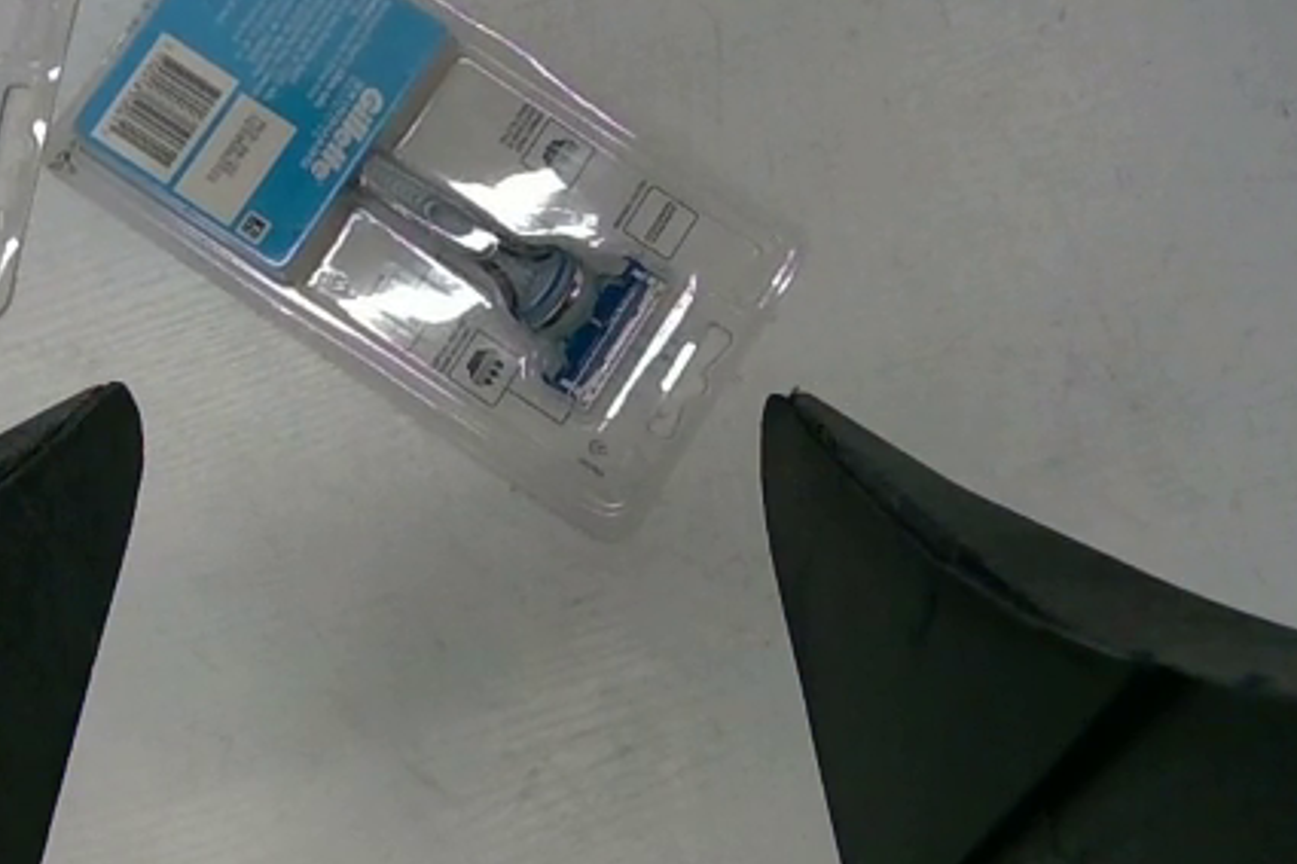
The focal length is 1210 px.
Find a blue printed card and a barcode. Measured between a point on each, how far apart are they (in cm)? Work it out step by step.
Blue printed card: at (245, 99), depth ~ 31.9 cm
Barcode: at (172, 99), depth ~ 31.7 cm
Difference across the image ~ 1.9 cm
Depth difference = 31.9 - 31.7 = 0.2 cm
Straight-line distance = sqrt(difference across the image**2 + depth difference**2) = sqrt(1.9**2 + 0.2**2) = 1.9 cm
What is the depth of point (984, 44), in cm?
35.0
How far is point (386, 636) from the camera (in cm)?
32.8
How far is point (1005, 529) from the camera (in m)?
0.098
